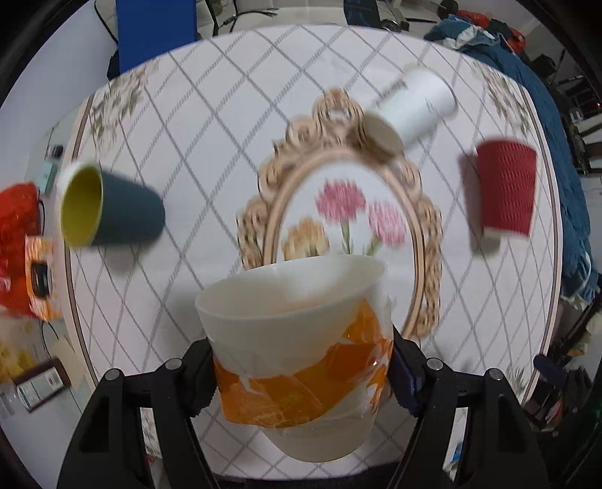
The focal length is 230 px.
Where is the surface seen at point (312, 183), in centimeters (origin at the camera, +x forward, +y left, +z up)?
(22.6, -1.0, 7.3)

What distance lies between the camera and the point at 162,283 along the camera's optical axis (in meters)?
0.23

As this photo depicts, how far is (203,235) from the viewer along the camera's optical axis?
229 millimetres

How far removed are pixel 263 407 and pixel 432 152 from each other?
28.8cm

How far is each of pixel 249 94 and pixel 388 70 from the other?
0.600 feet

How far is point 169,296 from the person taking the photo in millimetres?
234

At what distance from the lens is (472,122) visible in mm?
216

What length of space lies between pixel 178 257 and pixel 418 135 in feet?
0.94

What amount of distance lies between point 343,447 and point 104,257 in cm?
34.1

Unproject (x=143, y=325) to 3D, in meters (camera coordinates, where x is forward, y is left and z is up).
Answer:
(0.236, 0.204, -0.090)

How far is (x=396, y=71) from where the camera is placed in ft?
0.70

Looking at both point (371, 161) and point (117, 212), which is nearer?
point (117, 212)

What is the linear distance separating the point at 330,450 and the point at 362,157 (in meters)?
0.25

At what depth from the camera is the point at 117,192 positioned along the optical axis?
13.7 cm

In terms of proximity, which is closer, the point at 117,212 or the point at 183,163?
the point at 117,212

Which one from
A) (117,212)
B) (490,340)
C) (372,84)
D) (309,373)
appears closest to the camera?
(309,373)

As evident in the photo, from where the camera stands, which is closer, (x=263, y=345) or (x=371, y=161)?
(x=263, y=345)

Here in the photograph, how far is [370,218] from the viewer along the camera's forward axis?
228 mm

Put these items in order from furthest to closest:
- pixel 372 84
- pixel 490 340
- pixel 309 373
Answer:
pixel 490 340
pixel 372 84
pixel 309 373

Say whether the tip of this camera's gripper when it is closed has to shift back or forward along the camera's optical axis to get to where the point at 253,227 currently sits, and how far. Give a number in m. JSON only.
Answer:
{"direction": "forward", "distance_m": 0.098}

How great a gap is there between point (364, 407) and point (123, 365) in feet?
1.16

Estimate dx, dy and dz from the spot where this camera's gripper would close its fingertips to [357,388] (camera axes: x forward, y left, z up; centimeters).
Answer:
(-6.1, -1.9, -1.1)

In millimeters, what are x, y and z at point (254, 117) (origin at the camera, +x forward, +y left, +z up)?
(221, 53, 154)

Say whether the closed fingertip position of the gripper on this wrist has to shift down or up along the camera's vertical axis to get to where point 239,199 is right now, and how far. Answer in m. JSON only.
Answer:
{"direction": "up", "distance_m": 0.093}

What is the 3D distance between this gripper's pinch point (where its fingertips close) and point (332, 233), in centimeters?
11.8

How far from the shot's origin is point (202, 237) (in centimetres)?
23.0

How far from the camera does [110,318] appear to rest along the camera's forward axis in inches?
9.28
